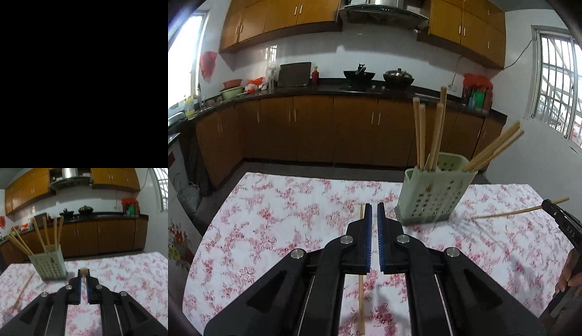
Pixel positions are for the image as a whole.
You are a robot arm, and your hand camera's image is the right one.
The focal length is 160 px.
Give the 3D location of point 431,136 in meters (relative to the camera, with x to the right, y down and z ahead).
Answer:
(0.565, -0.309, 1.491)

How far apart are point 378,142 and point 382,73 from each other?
88.2 centimetres

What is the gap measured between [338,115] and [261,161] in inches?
43.41

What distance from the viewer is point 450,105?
137.0cm

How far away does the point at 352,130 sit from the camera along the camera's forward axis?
1411 mm

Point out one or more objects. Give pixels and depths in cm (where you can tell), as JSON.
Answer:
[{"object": "green perforated chopstick holder", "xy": [434, 197], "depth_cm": 28.2}, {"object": "loose chopstick", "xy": [361, 297], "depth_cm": 18.2}, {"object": "standing chopsticks", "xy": [423, 134]}, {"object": "held chopstick", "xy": [507, 214], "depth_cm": 36.2}]

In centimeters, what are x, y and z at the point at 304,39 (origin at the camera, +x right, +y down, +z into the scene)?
(-83.9, -154.6, 131.3)

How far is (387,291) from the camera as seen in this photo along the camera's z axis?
196mm

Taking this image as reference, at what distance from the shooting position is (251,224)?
9.81 inches

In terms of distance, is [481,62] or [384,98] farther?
[481,62]

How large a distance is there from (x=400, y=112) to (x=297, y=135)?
99.3 centimetres

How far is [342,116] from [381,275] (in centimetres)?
131.2

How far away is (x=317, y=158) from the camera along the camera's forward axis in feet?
5.020

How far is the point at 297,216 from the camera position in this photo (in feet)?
0.982

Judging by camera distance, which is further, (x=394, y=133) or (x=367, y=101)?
(x=394, y=133)

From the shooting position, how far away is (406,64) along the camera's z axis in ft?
5.221

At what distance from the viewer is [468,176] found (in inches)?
10.38

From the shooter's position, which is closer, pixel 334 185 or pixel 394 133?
pixel 334 185
